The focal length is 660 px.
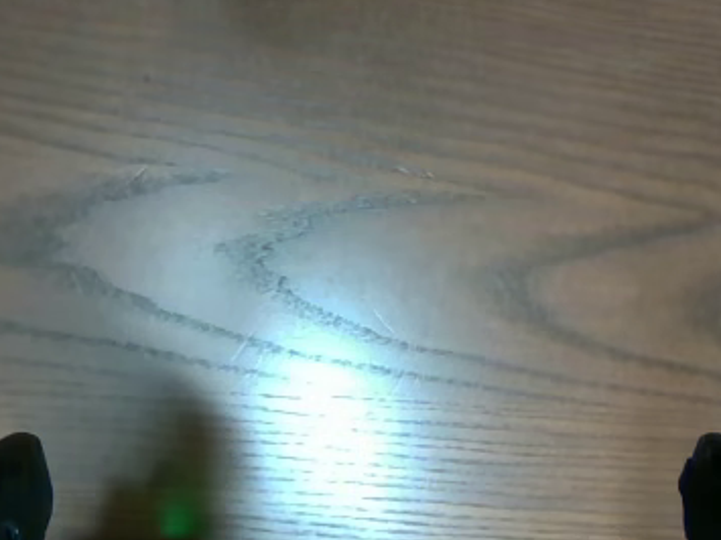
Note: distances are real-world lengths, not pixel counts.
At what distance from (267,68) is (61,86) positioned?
76 mm

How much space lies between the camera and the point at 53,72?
0.784 ft

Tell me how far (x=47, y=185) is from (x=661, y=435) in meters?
0.298

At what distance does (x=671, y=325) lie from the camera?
30.4 cm

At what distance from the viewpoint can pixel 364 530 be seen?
318 mm

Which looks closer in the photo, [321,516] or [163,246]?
[163,246]

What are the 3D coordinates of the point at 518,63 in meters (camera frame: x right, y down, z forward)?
(0.063, -0.082, 0.258)

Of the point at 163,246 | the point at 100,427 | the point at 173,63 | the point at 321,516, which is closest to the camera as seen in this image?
the point at 173,63

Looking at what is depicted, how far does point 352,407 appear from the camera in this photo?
29.7 centimetres

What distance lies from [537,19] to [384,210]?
9.6 cm

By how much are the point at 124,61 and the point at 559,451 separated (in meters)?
0.257

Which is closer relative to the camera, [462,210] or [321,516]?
[462,210]

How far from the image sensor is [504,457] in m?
0.315

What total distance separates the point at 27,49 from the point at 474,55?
167mm

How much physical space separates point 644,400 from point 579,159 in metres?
0.124

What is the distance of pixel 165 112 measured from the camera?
0.815ft

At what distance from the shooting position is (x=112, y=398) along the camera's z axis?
283mm

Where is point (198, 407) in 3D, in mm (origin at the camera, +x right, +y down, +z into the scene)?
(-71, 59, 289)

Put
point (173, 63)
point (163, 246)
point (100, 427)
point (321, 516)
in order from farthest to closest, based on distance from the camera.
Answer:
point (321, 516)
point (100, 427)
point (163, 246)
point (173, 63)

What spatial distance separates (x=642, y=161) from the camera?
10.90 inches

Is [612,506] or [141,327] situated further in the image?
[612,506]

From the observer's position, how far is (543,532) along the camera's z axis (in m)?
0.332

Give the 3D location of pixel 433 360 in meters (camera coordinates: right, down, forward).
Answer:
(0.032, 0.040, 0.294)
